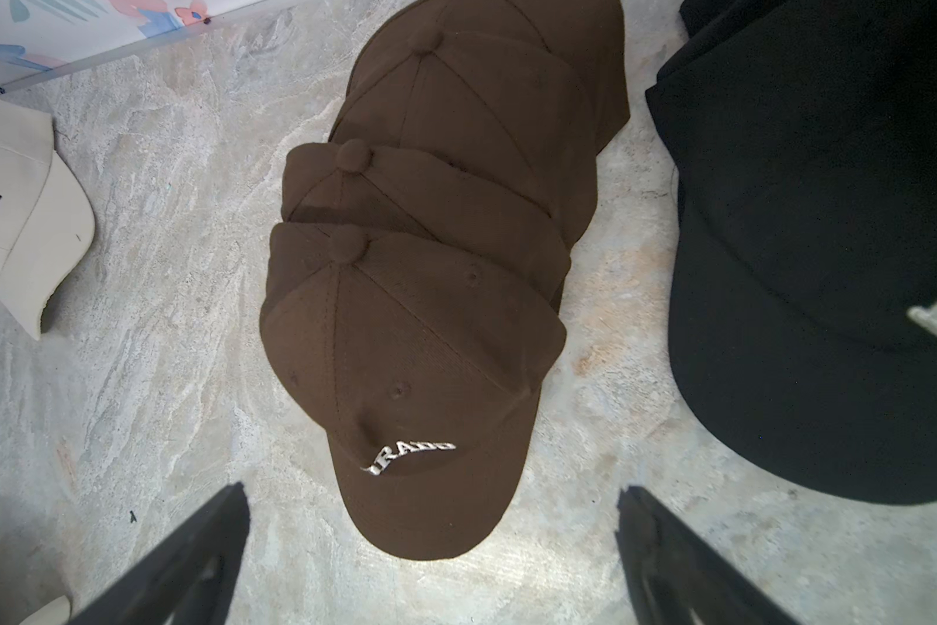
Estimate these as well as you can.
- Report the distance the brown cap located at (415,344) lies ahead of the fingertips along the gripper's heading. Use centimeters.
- 7.2 cm
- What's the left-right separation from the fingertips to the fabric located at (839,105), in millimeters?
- right 174 mm
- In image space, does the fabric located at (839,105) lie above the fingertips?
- yes
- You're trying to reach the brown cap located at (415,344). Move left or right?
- left
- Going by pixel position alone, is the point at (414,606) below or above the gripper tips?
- below
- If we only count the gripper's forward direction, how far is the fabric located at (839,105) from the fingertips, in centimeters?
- 12.5 cm
